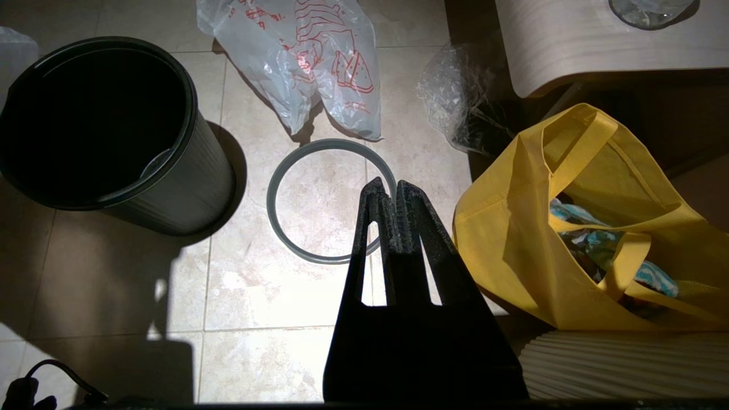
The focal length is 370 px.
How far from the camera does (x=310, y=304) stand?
0.659 m

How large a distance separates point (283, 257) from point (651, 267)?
1.797 feet

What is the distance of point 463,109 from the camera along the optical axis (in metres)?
0.762

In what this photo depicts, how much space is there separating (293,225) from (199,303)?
0.214m

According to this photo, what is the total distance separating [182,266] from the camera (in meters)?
0.666

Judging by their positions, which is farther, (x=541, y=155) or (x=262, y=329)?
(x=262, y=329)

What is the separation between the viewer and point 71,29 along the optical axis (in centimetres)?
79.7

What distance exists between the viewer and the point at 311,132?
0.744 metres

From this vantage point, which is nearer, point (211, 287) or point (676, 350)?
point (676, 350)

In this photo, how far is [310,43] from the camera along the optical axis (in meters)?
0.693

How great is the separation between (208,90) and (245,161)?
0.607ft

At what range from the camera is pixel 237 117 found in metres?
0.752

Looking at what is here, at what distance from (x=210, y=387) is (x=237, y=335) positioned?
0.091 metres

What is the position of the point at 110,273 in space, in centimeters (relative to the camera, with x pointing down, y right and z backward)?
(12.2, -46.1, -65.9)

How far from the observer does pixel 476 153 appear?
2.461ft

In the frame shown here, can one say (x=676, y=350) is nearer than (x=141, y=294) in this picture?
Yes

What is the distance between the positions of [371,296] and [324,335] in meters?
0.106

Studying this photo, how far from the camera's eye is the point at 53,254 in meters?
0.667

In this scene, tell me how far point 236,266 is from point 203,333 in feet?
0.412

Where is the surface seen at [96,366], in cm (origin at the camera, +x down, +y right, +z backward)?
(27.2, -45.5, -61.5)

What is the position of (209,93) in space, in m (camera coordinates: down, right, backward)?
(-0.235, -0.328, -0.768)
